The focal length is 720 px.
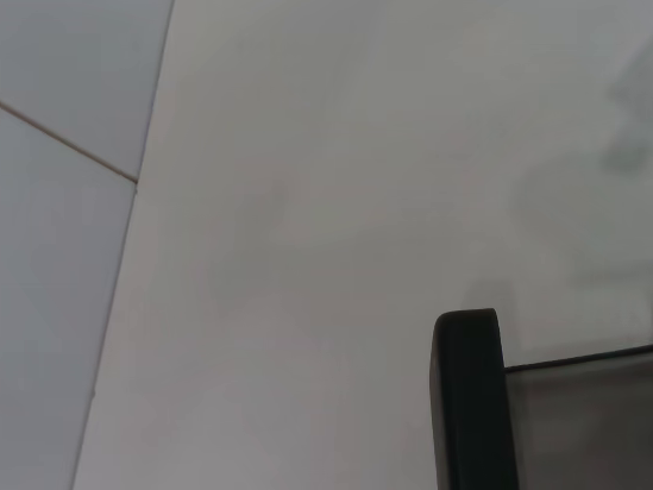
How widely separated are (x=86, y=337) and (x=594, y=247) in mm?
278

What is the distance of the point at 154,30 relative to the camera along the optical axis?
0.497 meters

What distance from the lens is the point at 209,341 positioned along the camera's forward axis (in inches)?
15.08

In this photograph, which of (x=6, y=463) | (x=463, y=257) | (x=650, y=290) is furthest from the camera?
(x=6, y=463)

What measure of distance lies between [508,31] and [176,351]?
236mm

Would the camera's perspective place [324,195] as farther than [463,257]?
Yes

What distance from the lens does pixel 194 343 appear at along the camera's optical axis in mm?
390

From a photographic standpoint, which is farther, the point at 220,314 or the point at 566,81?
the point at 220,314

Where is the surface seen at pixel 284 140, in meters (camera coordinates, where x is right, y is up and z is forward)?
(-0.024, 0.059, 0.409)

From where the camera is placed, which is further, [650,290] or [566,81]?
[566,81]

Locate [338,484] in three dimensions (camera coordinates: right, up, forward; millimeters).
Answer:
(5, -100, 304)

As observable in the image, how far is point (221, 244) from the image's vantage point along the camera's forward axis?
40.8 cm

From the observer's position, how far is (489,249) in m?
0.304

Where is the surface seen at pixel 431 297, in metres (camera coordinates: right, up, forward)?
(0.045, -0.023, 0.312)

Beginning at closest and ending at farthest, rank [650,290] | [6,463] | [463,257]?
[650,290], [463,257], [6,463]

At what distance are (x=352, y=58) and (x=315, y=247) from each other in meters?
0.113

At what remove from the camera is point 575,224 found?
0.286 m

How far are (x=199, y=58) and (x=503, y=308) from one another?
0.302 meters

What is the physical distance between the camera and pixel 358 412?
1.023 feet

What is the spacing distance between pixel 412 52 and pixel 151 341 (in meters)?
0.213

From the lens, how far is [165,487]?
14.27 inches

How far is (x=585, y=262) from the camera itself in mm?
278

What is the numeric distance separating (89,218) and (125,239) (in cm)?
2.8
